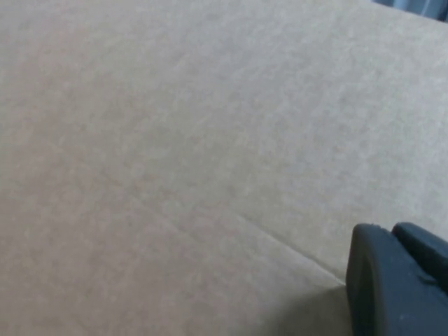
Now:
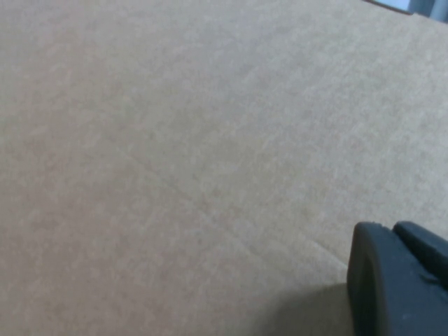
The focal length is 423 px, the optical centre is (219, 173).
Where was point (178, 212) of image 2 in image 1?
[109, 198]
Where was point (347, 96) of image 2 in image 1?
[272, 77]
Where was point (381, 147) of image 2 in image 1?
[302, 122]
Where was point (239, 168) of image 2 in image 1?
[169, 152]
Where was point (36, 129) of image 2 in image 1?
out of view
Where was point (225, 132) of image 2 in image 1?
[156, 119]
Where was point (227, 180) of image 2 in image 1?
[158, 165]
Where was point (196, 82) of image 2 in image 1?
[128, 73]
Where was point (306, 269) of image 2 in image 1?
[231, 240]
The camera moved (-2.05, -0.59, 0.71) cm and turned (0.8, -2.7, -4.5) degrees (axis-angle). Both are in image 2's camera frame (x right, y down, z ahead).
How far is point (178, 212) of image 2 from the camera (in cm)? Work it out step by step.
Same point in image 1: (109, 198)
Lens distortion: small
With the camera's turn undone = (109, 198) rotated by (-0.8, 2.7, 4.5) degrees = (128, 196)
Shift in x = 128 − 178 = -50 px
Pixels from centre = 128 − 219 = -91 px
Depth = (focal length × move right − pixels from centre × move ahead) / shift = (423 × (-2.05) − (-91) × 0.71) / (-50) = (-867.15 − (-64.61)) / (-50) = -802.54 / (-50) = 16.1 cm
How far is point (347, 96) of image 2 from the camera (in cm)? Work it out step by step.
Same point in image 1: (272, 77)
Lens distortion: small
With the camera's turn undone = (272, 77) rotated by (-0.8, 2.7, 4.5) degrees = (299, 88)
Shift in x = 299 − 347 = -48 px
Pixels from centre = 299 − 219 = 80 px
Depth = (focal length × move right − pixels from centre × move ahead) / shift = (423 × (-2.05) − 80 × 0.71) / (-48) = (-867.15 − 56.8) / (-48) = -923.95 / (-48) = 19.2 cm
